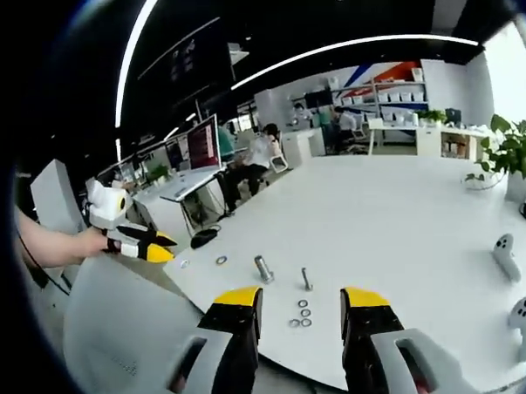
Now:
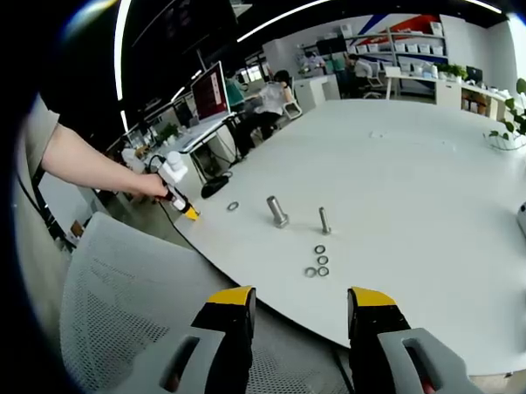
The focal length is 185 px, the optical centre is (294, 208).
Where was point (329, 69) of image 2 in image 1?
[315, 122]
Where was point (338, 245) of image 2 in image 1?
[319, 299]
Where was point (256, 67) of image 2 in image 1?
[247, 116]
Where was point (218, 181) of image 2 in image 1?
[207, 234]
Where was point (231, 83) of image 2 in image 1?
[222, 132]
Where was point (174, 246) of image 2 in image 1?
[164, 290]
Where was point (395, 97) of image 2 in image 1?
[378, 148]
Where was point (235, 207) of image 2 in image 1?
[223, 261]
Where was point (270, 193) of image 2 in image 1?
[257, 251]
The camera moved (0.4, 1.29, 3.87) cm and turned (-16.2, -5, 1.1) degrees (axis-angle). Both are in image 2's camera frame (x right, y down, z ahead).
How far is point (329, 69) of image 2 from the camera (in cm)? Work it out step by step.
Match in image 1: (315, 122)
Lens distortion: too large to triangulate
Estimated depth ≈ 302.3 cm
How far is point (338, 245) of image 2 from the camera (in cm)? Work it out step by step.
Match in image 1: (319, 299)
Lens distortion: too large to triangulate
Estimated depth ≈ 29.7 cm
